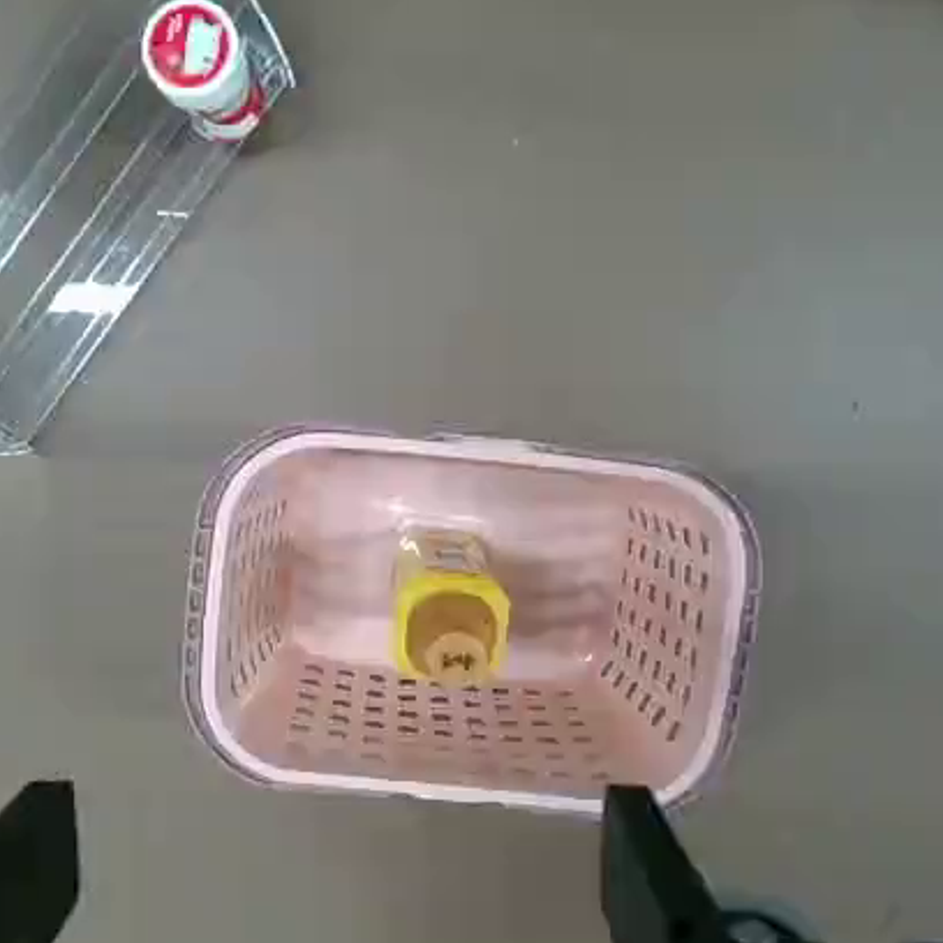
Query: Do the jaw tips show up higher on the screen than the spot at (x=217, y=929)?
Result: Yes.
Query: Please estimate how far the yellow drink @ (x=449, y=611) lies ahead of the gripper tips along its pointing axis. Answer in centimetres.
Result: Looks like 29.6 centimetres.
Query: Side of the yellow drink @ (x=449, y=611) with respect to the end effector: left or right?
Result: Right, I think.
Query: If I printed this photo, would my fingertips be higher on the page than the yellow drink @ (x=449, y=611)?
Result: No.
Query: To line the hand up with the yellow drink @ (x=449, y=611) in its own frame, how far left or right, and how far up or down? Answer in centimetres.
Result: You'd move 3.2 centimetres right and 4.0 centimetres down.
